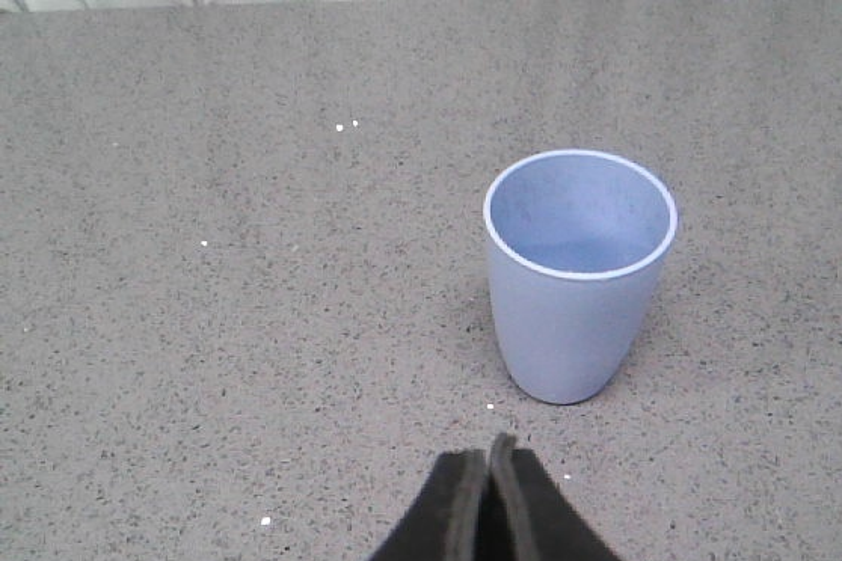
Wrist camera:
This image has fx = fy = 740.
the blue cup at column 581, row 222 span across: 0.070 m
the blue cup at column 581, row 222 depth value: 0.352 m
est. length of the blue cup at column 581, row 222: 0.116 m
